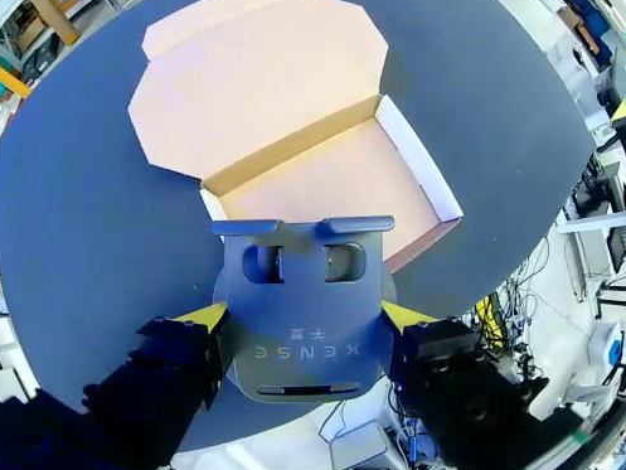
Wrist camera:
### Find the distance between the spot at (364, 17) and the camera. Reply in plain English.
Along the camera's viewing axis, the spot at (364, 17) is 0.202m out.

### Straight-line distance, the spot at (364, 17) to the spot at (457, 308)? Reply in plain English.
distance from the spot at (364, 17) to the spot at (457, 308) is roughly 0.328m

### I need to know which of the spot at (328, 321) and the spot at (432, 28) is farther from the camera. Reply in plain English.
Measured from the camera, the farther of the spot at (328, 321) and the spot at (432, 28) is the spot at (432, 28).

### Along the viewing direction, how far away is the spot at (383, 425)? Reply in plain English.
The estimated depth of the spot at (383, 425) from the camera is 0.868m.

